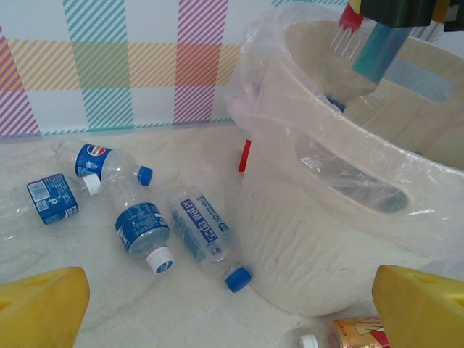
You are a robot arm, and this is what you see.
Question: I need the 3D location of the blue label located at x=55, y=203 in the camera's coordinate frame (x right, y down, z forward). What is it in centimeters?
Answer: (-23.1, 3.8, 37.8)

